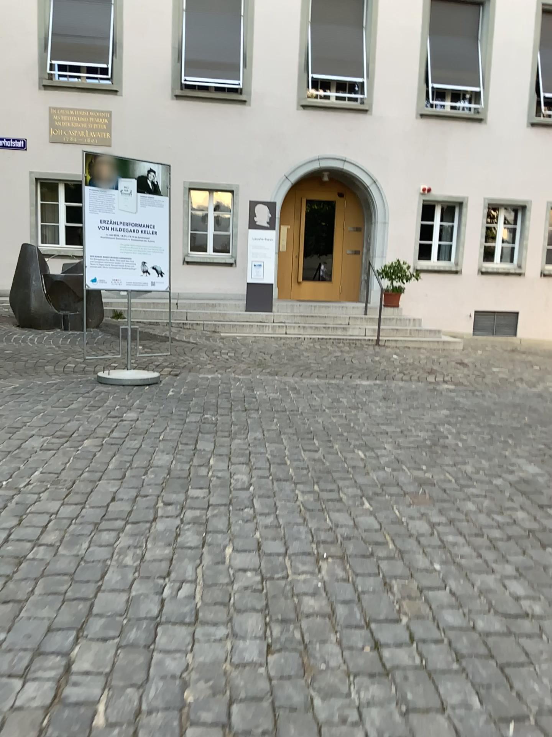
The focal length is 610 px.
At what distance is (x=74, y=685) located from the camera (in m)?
1.76

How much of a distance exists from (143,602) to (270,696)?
628 mm

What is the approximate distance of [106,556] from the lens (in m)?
2.51

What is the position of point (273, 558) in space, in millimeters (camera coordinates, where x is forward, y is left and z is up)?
(2607, 7, -844)

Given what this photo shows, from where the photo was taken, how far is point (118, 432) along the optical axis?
4.23 metres

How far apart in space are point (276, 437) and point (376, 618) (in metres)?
2.27

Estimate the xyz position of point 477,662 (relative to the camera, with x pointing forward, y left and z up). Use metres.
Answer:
(2.04, -0.67, -1.00)

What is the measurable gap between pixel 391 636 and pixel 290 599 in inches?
15.5

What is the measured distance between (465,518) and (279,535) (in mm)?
1100

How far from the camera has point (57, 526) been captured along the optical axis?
9.02 ft

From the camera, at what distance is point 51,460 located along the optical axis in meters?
3.59

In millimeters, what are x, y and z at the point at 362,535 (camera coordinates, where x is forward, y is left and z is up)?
(2930, -419, -839)

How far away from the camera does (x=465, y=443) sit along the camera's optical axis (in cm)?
485

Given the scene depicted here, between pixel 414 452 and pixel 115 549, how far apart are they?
8.31 ft

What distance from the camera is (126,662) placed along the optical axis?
1870 millimetres

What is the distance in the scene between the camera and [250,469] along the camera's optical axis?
3.72 meters

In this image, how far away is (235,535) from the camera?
2.79m

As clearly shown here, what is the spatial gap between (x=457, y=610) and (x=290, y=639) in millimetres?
710
